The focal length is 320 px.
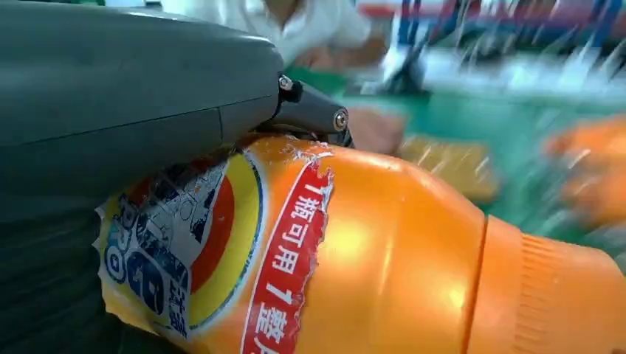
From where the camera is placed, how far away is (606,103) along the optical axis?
1.893ft

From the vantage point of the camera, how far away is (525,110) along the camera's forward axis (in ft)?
1.837

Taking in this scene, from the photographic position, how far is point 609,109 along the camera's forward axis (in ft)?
1.835

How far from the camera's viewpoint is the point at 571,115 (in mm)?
543

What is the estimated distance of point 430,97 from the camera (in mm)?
628
